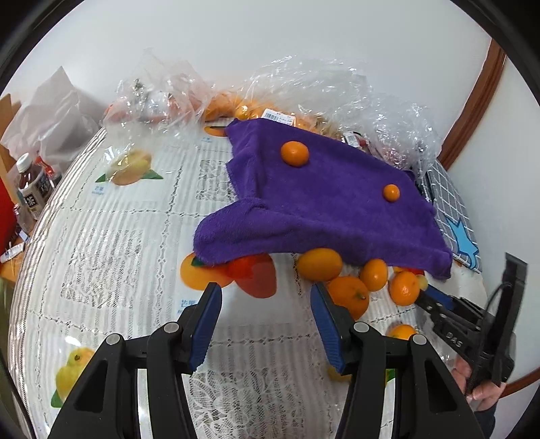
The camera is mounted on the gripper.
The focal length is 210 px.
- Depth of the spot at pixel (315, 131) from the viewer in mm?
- About 354 mm.
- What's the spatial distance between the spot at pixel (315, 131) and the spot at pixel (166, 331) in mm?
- About 392 mm.
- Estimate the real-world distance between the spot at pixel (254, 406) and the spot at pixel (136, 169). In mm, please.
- About 270 mm.
